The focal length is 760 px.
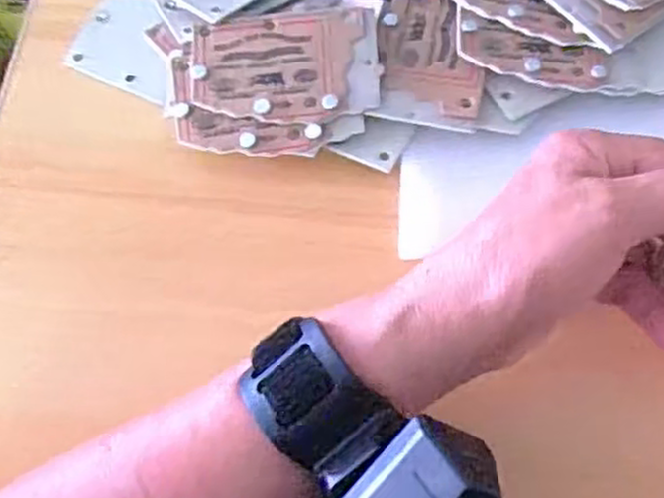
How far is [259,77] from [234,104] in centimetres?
1.7

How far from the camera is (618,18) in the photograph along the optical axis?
334 millimetres

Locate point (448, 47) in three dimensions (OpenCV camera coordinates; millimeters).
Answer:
(55, -94, 353)

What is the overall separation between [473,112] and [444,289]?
0.388ft

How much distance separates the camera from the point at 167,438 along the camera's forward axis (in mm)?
259

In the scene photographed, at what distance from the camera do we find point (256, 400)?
0.832 ft

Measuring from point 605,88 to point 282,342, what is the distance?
0.633 feet

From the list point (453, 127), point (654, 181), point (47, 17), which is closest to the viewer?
point (654, 181)

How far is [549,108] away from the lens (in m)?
0.34

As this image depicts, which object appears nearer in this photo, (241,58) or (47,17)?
(241,58)

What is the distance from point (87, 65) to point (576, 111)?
238mm

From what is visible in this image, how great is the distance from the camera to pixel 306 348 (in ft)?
0.83

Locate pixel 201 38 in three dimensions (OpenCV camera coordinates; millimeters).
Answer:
(-59, -97, 364)

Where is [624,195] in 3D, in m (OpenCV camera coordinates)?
(0.095, -0.017, 0.237)

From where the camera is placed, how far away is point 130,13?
39.5 centimetres

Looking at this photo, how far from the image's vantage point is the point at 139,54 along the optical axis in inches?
15.25

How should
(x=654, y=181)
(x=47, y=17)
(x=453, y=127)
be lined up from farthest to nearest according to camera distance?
(x=47, y=17)
(x=453, y=127)
(x=654, y=181)

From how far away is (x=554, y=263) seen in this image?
0.24 metres

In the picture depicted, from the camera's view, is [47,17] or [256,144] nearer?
[256,144]

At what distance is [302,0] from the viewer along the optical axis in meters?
0.37

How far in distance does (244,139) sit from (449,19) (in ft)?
0.37
